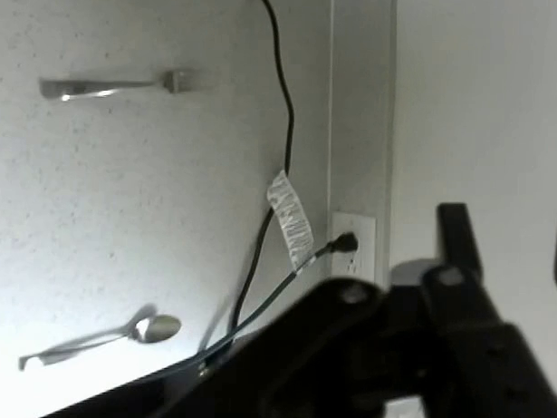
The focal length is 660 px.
**the spot at (254, 168) or the spot at (66, 46) nearer to camera
Reply in plain English.**
In the comparison between the spot at (254, 168) and the spot at (66, 46), the closer to the camera is the spot at (66, 46).

**distance camera the spot at (168, 322)
[centimetres] Reply in plain English.**
The image puts the spot at (168, 322) at a depth of 80.3 centimeters.

**What distance is the spot at (142, 114) from the camera at in centimetres? Reply in plain English.**
The depth of the spot at (142, 114) is 74.9 centimeters.

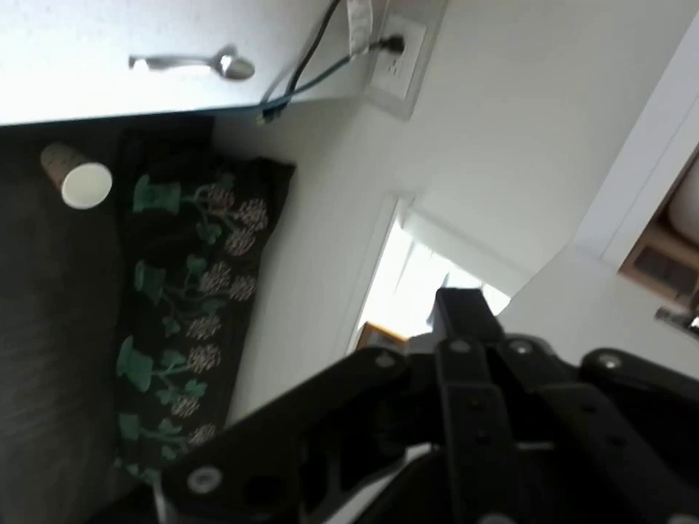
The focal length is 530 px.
**the spot at (18, 88) or the spot at (321, 323) nearer to camera
Reply in plain English.**
In the comparison between the spot at (18, 88) and the spot at (321, 323), the closer to the camera is the spot at (18, 88).

**distance camera the spot at (456, 84)
[centimetres] Reply in plain English.**
The image puts the spot at (456, 84) at a depth of 88.8 centimeters.

**What distance is the spot at (297, 340) from the camera at in centimetres? Reply in plain English.**
The depth of the spot at (297, 340) is 133.8 centimeters.

